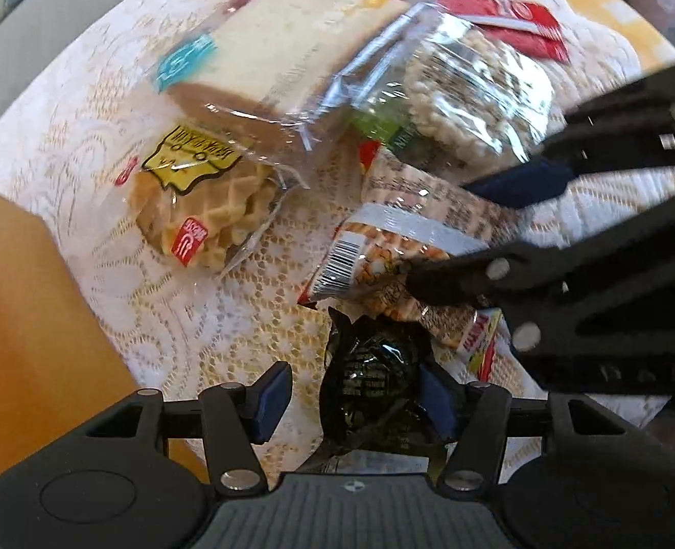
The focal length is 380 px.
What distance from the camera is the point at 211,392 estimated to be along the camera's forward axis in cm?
9.6

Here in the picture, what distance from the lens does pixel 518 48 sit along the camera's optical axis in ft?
0.540

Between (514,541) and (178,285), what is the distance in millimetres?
171

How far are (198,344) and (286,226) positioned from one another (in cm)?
6.7

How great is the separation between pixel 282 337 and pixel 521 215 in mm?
106

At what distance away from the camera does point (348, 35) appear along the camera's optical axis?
130 millimetres

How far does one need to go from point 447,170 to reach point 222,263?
0.332ft

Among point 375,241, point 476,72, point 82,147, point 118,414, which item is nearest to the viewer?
point 118,414

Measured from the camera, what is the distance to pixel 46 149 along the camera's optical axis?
0.230 metres

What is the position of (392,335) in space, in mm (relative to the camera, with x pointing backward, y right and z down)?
(-128, 19, 21)

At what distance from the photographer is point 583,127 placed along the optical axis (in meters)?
0.096

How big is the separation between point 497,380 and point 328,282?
7.9 centimetres

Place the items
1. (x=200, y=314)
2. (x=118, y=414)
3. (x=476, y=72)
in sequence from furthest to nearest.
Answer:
(x=200, y=314), (x=476, y=72), (x=118, y=414)

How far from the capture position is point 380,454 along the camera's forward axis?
0.435 ft

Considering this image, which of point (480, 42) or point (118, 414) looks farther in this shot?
point (480, 42)

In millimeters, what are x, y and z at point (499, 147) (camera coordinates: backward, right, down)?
(-130, 61, -48)

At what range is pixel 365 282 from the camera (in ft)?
0.374

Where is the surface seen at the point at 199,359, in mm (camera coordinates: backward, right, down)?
(-163, -64, 39)

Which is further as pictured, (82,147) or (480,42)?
(82,147)

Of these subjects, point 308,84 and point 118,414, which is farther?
point 308,84

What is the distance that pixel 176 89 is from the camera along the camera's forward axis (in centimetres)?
14.0

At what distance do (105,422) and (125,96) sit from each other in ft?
0.774

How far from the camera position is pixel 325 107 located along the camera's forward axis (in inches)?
4.92
